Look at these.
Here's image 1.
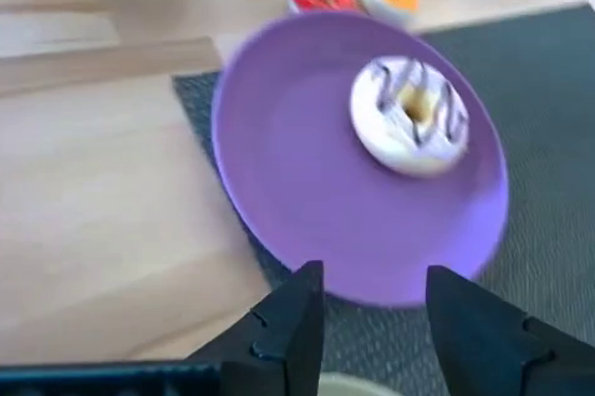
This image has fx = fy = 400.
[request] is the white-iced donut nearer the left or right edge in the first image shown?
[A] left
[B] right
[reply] [B]
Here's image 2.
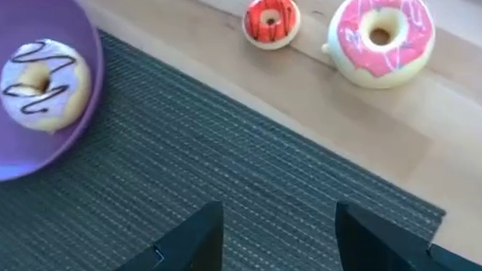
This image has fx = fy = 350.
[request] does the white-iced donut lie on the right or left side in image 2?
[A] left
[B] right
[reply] [A]
